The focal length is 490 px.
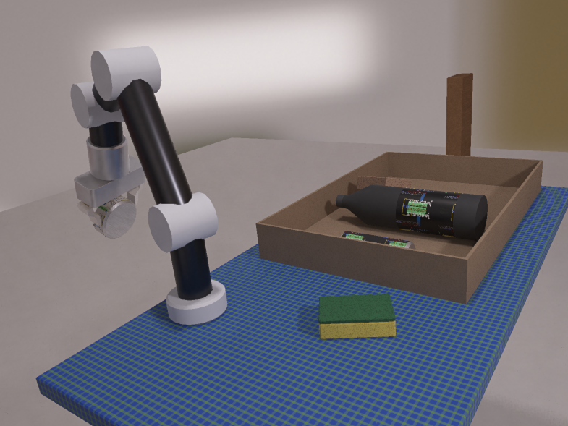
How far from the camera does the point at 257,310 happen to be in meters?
0.789

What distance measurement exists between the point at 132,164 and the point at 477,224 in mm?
666

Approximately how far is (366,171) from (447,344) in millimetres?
702

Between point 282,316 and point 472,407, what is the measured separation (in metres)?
0.305

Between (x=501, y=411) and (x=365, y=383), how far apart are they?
56.33 inches

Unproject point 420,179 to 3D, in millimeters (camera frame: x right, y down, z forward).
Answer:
(378, -92, 1360)

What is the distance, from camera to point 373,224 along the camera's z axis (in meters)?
1.051

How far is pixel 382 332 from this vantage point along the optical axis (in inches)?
26.91

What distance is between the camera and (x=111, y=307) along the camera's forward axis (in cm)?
276.7

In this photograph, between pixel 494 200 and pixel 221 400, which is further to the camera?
pixel 494 200

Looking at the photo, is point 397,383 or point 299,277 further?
point 299,277

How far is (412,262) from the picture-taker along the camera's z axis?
777 mm

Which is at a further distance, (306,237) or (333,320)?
(306,237)

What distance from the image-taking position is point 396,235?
3.321 feet

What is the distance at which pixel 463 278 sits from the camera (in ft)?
2.413

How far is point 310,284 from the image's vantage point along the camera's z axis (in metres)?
0.854

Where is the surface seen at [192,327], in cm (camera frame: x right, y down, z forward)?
(-14.1, 17.7, 76.0)
